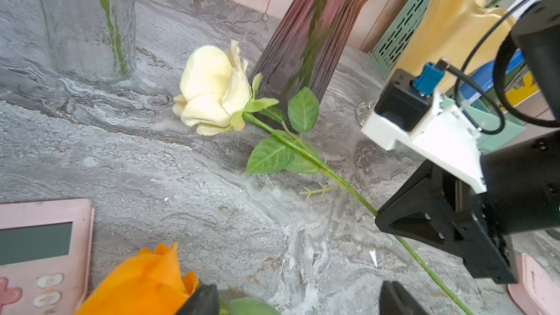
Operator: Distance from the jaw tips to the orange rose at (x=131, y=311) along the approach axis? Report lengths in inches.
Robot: 0.8 inches
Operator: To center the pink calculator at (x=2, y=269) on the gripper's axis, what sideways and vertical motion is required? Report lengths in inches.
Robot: 7.1 inches to the left; 1.7 inches down
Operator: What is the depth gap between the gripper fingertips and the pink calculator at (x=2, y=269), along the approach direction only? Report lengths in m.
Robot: 0.043 meters
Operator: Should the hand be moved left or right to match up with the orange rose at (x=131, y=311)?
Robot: left
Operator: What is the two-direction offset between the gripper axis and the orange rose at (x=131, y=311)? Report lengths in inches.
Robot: 3.5 inches to the left; 1.7 inches down
